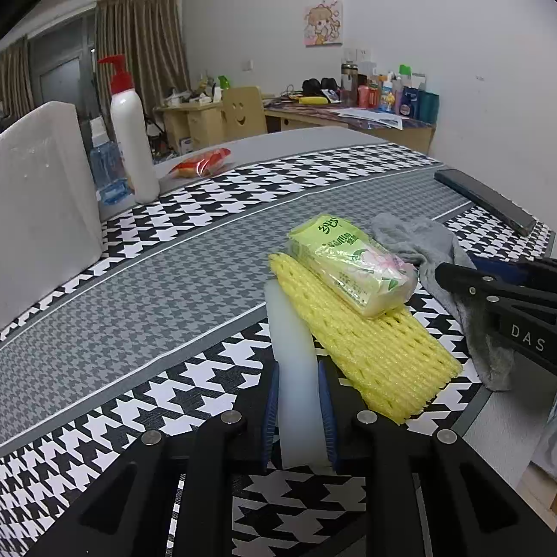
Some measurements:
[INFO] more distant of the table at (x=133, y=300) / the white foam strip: the table
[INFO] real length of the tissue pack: 77 millimetres
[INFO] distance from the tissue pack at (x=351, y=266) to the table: 149 millimetres
